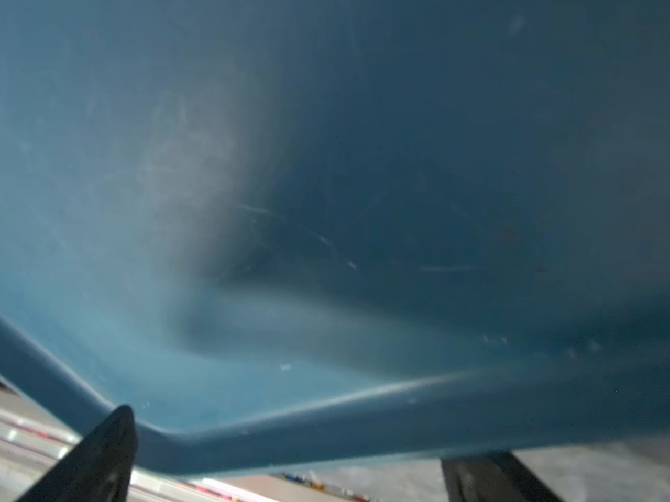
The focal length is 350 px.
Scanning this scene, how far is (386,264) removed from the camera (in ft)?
0.257

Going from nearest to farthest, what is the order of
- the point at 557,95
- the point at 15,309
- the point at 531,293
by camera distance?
1. the point at 557,95
2. the point at 531,293
3. the point at 15,309

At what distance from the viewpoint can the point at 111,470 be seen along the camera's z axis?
0.271 ft

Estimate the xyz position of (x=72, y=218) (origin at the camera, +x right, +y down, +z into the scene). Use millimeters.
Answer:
(-66, -8, 80)

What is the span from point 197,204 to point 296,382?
59 millimetres

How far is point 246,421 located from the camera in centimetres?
12.6

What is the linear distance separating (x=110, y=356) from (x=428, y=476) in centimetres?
11.6

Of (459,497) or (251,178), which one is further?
(459,497)

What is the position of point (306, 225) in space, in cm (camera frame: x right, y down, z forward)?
(-0.7, -0.5, 7.5)

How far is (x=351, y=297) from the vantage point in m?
0.085

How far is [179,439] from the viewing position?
141 mm

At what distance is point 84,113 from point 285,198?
0.140 ft

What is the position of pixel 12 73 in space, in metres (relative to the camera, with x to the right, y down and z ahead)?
(-0.062, -0.032, 0.058)

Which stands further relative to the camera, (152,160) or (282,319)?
(282,319)

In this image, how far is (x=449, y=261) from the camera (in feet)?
0.248

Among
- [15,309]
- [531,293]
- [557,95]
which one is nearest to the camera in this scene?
[557,95]

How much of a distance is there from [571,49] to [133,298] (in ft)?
0.360

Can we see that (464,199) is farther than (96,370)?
No

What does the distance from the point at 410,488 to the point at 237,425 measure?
0.210ft

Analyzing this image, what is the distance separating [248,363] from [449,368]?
5.6 cm

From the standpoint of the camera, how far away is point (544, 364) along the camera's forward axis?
87mm

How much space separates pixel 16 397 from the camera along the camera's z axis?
0.588 feet

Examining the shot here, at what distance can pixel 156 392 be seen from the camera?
0.129 m
